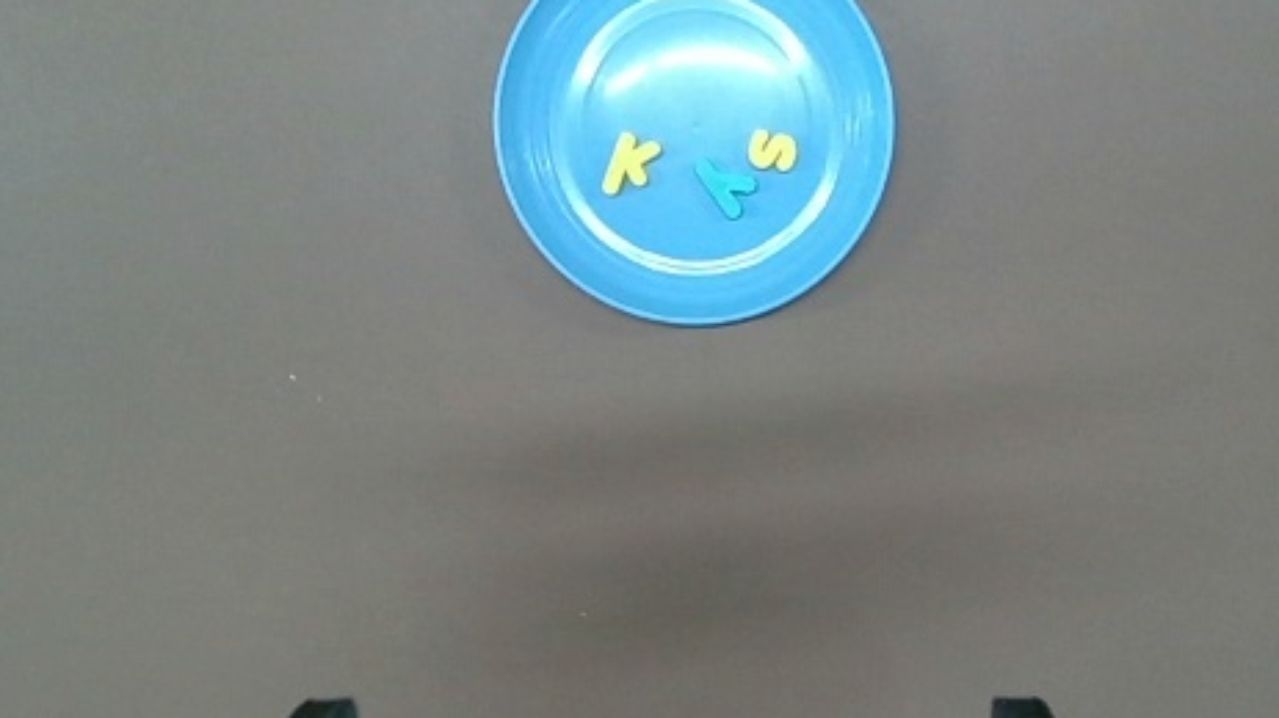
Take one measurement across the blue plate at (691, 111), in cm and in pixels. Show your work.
True size ≈ 19.8 cm
Edges: (495, 122), (893, 122)
Size in pixels = 893 − 495 = 398 px
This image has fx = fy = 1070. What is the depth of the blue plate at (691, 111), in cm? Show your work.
Depth = focal length × true size ÷ size in pixels = 1070 × 19.8 ÷ 398 = 53.2 cm
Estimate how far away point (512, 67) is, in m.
0.53
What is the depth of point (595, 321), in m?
0.56
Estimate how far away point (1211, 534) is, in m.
0.58
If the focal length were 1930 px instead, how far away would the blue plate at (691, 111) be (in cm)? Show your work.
Depth = focal length × true size ÷ size in pixels = 1930 × 19.8 ÷ 398 = 96.0 cm
